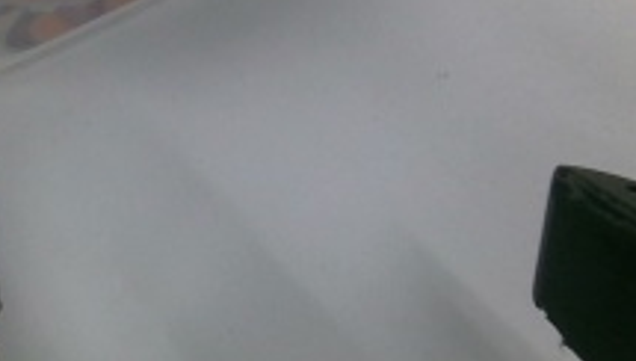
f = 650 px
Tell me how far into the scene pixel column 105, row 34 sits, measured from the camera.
~15.5 centimeters
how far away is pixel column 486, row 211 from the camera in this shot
~14.0 centimeters
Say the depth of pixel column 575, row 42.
~15.7 centimeters
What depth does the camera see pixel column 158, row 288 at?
~12.9 centimeters
